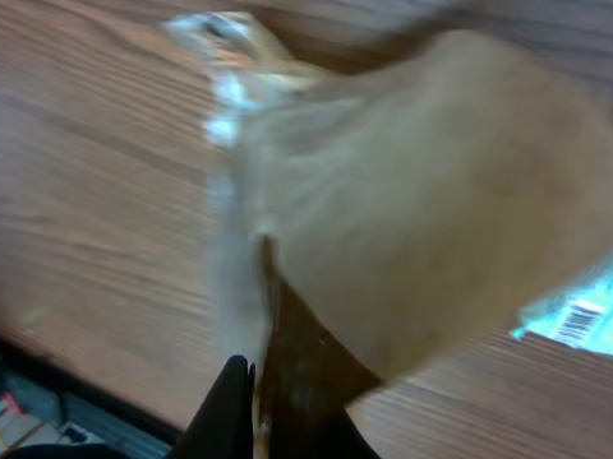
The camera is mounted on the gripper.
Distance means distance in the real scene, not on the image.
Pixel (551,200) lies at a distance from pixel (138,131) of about 22.9 cm.
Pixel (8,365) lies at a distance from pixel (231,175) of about 36.8 cm.
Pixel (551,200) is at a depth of 18.5 cm.
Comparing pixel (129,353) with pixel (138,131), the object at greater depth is pixel (129,353).
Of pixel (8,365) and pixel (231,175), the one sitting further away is pixel (8,365).
